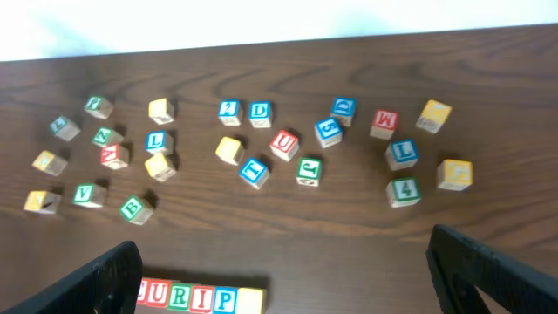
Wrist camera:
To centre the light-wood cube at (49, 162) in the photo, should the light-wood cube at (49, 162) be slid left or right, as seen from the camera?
Right
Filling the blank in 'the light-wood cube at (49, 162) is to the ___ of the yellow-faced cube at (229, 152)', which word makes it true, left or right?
Left
